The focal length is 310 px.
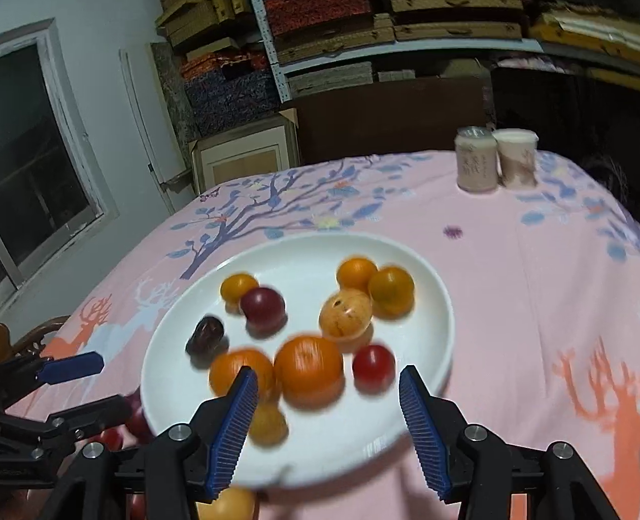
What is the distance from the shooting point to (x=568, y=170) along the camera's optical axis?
1.342ft

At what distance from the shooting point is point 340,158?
53.69 inches

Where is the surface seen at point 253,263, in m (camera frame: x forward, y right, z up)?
(0.335, -0.072, -0.003)

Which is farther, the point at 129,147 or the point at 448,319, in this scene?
the point at 129,147

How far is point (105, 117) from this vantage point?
3.698 ft

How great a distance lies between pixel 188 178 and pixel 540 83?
5.828ft

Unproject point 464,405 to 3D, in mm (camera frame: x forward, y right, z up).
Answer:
(170, 94, -92)

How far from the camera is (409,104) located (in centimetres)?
115.5

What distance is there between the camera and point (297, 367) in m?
0.184

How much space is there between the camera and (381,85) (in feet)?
3.801

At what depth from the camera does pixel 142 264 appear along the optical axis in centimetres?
47.9

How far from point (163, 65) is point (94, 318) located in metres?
1.618

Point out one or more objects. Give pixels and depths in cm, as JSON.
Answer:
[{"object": "pale yellow fruit", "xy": [346, 313], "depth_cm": 22.0}]

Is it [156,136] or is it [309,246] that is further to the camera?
[156,136]

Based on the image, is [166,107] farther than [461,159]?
Yes

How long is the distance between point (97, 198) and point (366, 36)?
140.1cm

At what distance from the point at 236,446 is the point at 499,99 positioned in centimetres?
129.5

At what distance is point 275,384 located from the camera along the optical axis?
19.1cm
